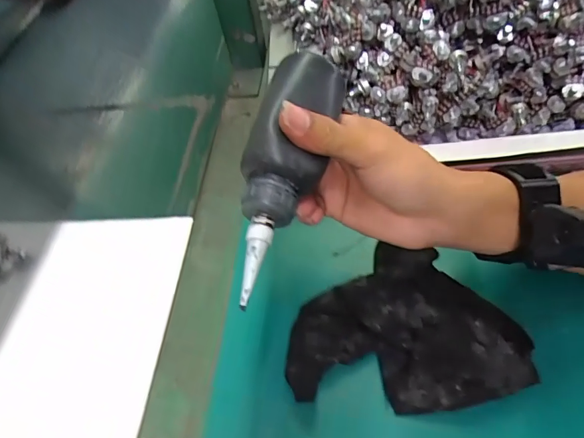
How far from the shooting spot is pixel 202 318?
1.148ft

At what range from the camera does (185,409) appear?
31.0 centimetres

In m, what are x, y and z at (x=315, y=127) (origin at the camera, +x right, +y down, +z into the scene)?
(0.013, -0.049, 0.226)

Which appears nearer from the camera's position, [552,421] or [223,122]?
[552,421]

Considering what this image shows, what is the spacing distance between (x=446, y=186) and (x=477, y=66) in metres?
0.200

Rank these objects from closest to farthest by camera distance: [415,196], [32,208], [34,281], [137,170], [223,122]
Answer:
[415,196] → [34,281] → [223,122] → [137,170] → [32,208]

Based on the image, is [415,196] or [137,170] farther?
[137,170]

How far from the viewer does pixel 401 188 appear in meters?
0.239

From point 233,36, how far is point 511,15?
29.7cm

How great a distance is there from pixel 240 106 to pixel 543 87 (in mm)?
312

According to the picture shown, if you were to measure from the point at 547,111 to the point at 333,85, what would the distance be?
10.14 inches

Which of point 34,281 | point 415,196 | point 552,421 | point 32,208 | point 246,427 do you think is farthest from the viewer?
point 32,208

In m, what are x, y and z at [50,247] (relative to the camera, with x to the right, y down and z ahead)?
(-0.242, 0.029, 0.421)

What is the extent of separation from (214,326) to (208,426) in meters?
0.076

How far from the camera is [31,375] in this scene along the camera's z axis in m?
0.354

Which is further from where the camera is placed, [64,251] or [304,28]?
[304,28]

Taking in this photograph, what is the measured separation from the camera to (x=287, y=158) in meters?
0.223

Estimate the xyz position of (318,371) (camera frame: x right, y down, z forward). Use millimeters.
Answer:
(18, 106, 295)

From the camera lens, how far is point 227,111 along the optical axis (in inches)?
19.61

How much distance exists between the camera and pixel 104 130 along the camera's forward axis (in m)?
0.564

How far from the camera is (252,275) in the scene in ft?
0.701

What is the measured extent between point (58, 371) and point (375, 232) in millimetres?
295

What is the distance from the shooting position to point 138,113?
1.789 feet
